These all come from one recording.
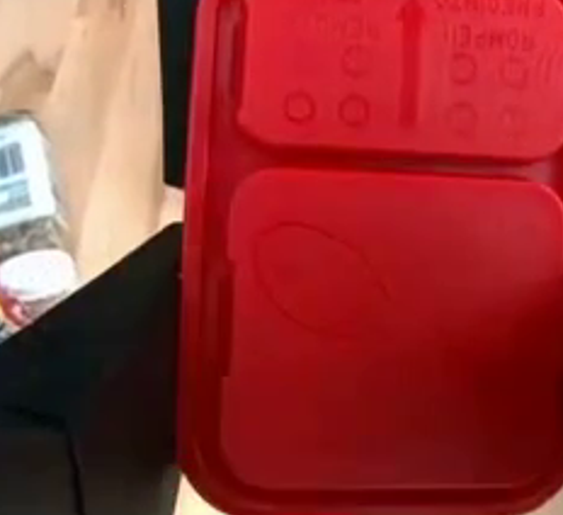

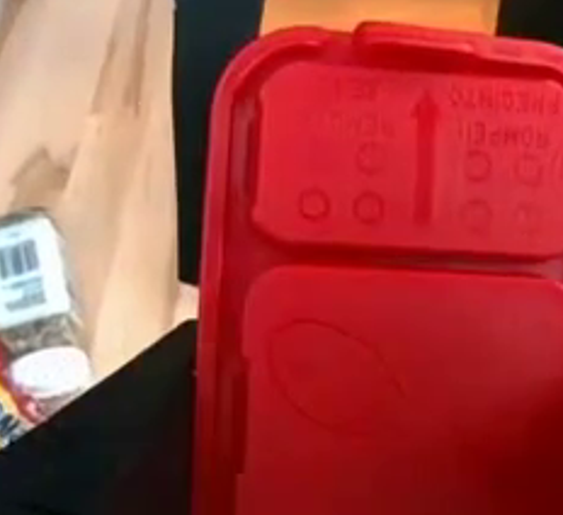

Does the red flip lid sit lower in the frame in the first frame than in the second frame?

no

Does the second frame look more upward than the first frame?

yes

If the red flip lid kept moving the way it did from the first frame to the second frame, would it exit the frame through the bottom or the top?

the bottom

